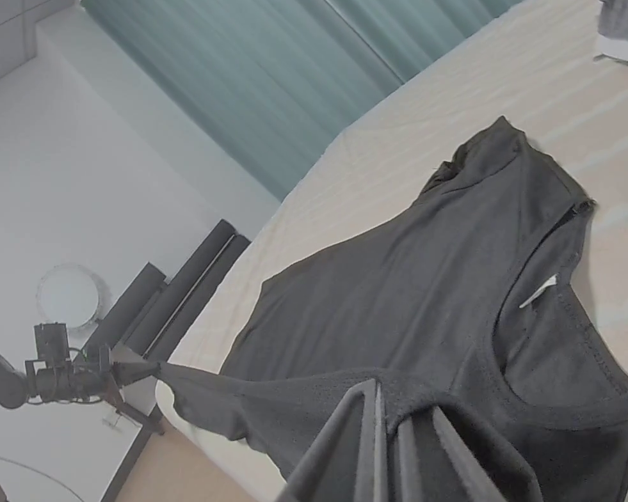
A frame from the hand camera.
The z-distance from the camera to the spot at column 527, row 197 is 253 millimetres.
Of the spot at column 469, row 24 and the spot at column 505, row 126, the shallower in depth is the spot at column 505, row 126.
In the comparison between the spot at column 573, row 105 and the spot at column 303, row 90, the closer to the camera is the spot at column 573, row 105.
